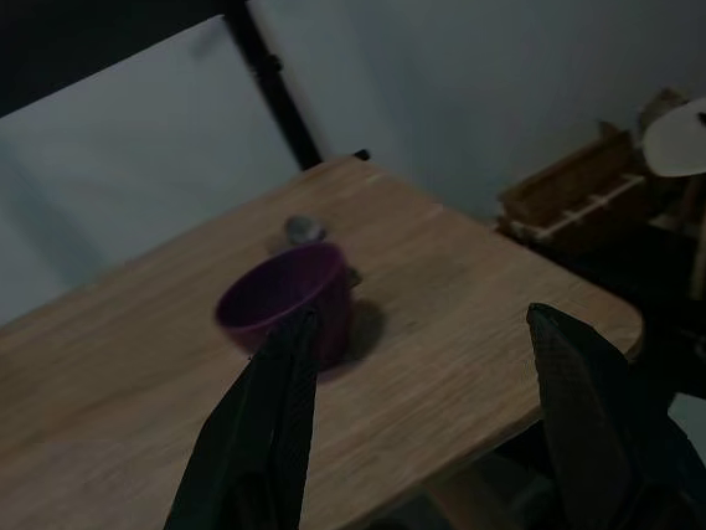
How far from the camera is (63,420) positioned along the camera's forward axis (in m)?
0.404

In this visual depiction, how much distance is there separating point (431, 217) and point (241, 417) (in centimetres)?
38.3

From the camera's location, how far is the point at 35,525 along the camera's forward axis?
298 mm

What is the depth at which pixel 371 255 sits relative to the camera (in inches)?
16.78

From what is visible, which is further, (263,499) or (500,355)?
(500,355)

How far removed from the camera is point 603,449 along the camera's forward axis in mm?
73

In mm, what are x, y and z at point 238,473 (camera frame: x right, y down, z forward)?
(-15, 27, 65)

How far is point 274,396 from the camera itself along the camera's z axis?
0.077 metres

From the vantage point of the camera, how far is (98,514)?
0.925 ft

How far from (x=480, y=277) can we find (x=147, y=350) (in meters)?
0.304

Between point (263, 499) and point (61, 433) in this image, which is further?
point (61, 433)

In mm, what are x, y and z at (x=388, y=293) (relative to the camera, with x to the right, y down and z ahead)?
(26, 20, 358)

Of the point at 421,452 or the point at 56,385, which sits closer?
the point at 421,452

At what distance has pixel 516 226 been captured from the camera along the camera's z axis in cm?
139.3

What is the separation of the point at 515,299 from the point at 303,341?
22.6 cm

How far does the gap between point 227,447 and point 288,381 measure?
0.015 m

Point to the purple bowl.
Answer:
(282, 299)

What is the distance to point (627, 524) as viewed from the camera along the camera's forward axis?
69 millimetres
